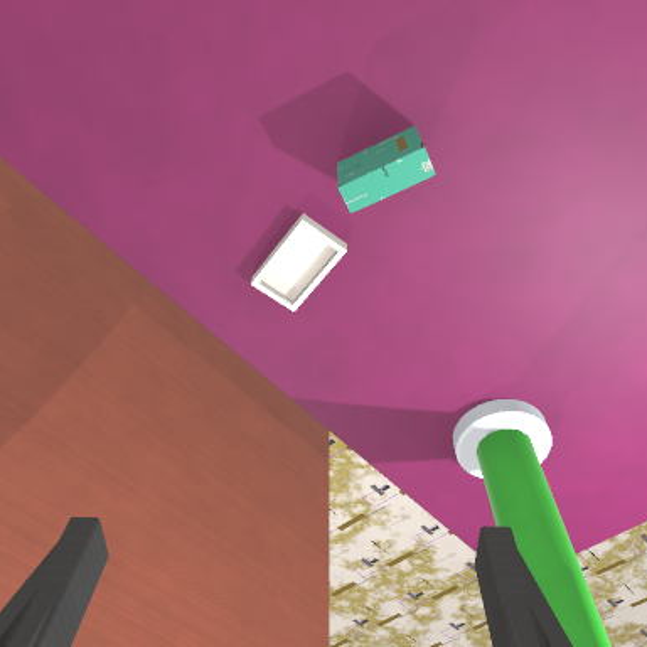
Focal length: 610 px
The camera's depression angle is 57 degrees.
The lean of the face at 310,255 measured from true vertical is 90 degrees.
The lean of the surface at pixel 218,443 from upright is 0 degrees.
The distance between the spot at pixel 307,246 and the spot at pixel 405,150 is 5 inches.
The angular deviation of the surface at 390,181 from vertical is 90 degrees.
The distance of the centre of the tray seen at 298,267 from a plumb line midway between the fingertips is 5 inches.
